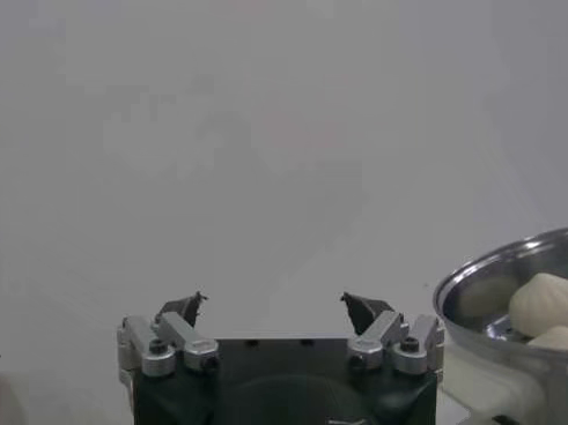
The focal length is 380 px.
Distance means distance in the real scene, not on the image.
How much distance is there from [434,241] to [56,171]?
670mm

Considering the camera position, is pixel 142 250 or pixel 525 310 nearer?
pixel 525 310

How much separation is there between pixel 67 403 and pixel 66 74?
57.7 cm

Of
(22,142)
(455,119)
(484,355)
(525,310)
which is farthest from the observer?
(455,119)

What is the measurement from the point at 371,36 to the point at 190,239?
461 mm

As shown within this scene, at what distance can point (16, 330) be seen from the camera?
628 millimetres

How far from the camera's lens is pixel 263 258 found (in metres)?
0.67

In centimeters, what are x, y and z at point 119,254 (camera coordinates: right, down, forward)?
(-28.5, 7.3, 63.7)

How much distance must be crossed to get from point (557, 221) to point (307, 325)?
49.3cm

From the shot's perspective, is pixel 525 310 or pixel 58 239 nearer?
pixel 525 310

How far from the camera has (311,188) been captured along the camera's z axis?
0.67 meters

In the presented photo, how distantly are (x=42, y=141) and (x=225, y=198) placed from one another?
320 mm

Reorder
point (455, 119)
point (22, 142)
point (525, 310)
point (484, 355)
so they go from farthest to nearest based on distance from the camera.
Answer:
point (455, 119), point (22, 142), point (525, 310), point (484, 355)

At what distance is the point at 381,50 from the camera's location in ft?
2.15

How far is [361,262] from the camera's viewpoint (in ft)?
2.27

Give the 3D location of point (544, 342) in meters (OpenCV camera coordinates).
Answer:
(0.196, 0.098, 0.302)

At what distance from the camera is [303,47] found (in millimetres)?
638

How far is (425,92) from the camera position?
0.67 metres

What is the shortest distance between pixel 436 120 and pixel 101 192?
58.9 cm

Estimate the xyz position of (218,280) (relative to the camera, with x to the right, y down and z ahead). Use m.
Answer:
(-0.117, 0.119, 0.664)

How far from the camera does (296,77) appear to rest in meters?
0.64

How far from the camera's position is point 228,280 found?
2.184 ft

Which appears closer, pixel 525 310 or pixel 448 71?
pixel 525 310
